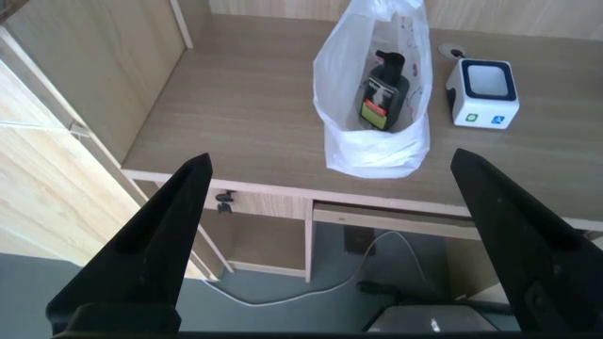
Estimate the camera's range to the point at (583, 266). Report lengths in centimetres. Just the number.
7.4
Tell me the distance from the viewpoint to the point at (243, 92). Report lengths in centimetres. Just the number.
59.5
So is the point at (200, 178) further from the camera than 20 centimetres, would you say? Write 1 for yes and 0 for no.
0
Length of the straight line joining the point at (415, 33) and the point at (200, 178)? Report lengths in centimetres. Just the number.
48.4
